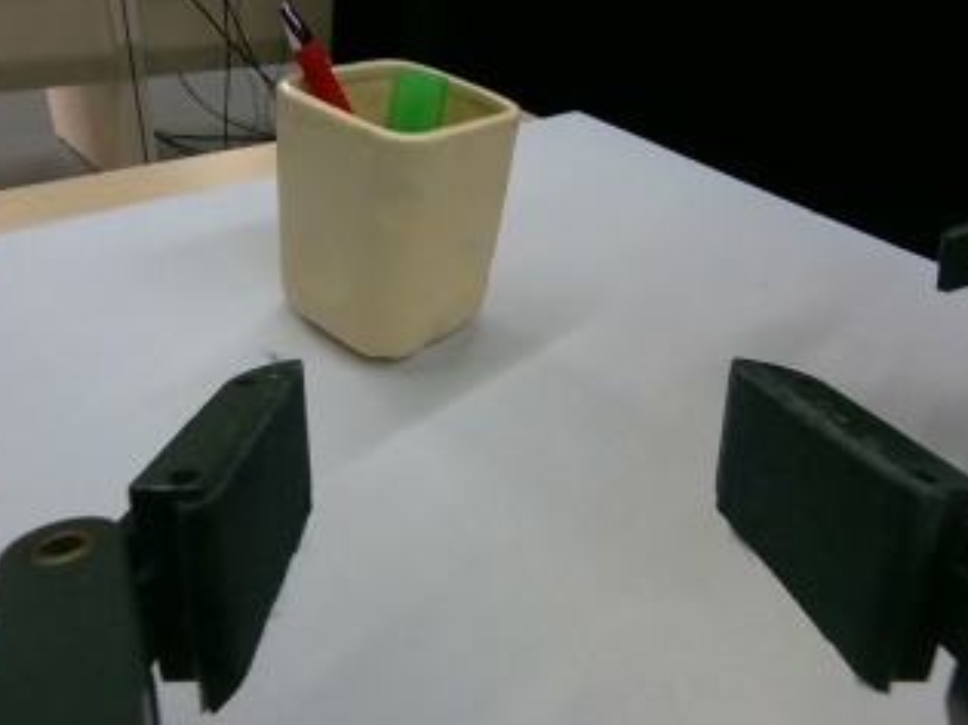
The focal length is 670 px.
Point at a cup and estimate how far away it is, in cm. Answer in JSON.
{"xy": [391, 195], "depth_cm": 25.4}
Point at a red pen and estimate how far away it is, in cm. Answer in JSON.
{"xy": [308, 53], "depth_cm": 26.4}
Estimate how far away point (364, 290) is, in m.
0.286
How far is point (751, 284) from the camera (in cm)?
43.2
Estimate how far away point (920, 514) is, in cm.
6.7
